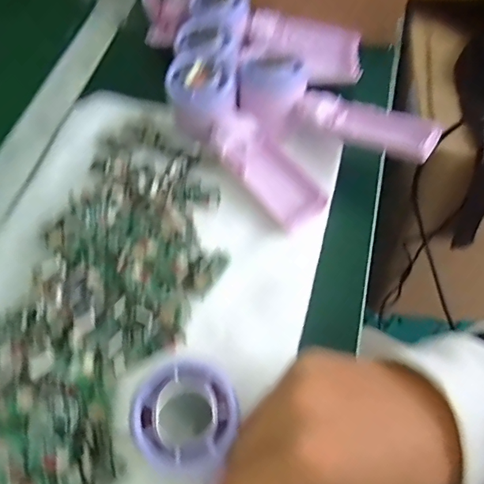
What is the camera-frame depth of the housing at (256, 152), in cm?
35.8
